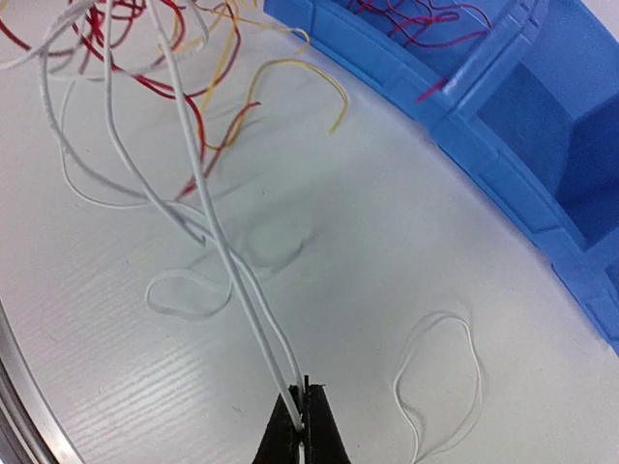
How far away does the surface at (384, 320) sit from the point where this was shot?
~20.0 centimeters.
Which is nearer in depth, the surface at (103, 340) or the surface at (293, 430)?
The surface at (293, 430).
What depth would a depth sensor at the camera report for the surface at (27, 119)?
~18.1 centimeters.
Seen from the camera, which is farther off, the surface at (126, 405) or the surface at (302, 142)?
The surface at (302, 142).
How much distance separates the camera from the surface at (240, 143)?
~20.8 centimeters.
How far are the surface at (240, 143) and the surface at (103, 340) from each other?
~15.0 centimeters.
